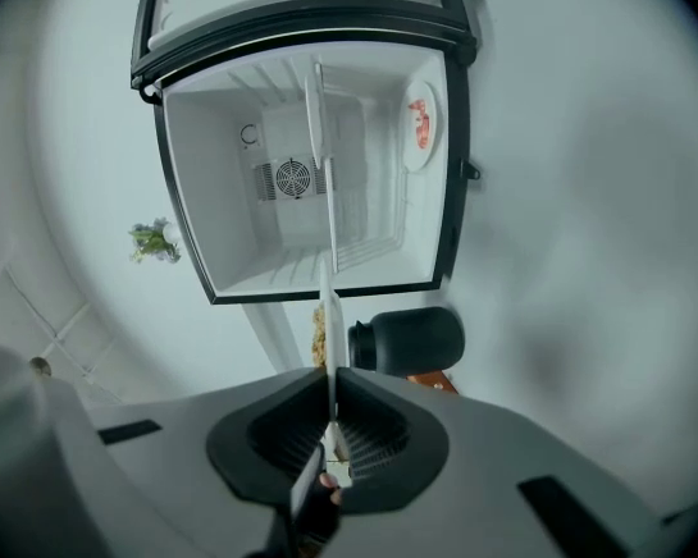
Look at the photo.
The estimated depth of pixel column 411, row 329 from the camera is 338 mm.
Pixel column 278, row 284 sits 349 mm from the camera.
The Euclidean distance from pixel column 295, row 241 to pixel column 278, row 284 measures 192 mm.
The camera sees pixel column 210, row 242 at a depth of 309 mm.
